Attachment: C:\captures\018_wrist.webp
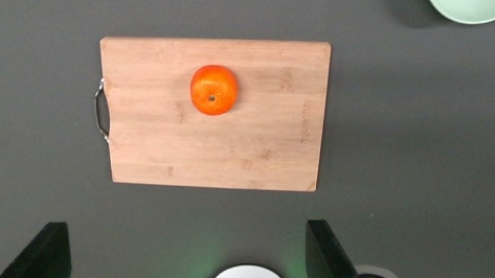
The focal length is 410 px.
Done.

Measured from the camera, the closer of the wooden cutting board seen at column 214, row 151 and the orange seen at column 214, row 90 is the orange.
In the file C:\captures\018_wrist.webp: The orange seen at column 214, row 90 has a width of 6.5 centimetres.
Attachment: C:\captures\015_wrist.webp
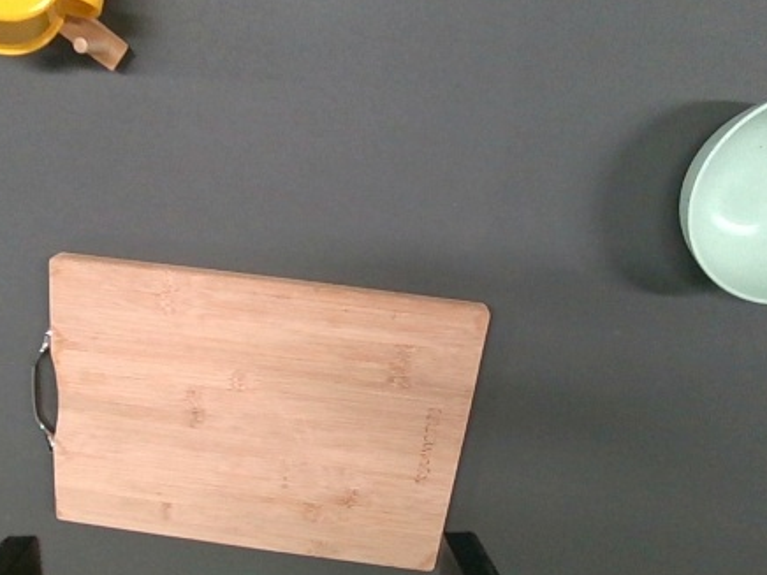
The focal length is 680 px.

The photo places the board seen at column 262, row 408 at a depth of 53.9 centimetres.
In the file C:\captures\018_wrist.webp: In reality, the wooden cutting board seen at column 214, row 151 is 32.3 centimetres wide.
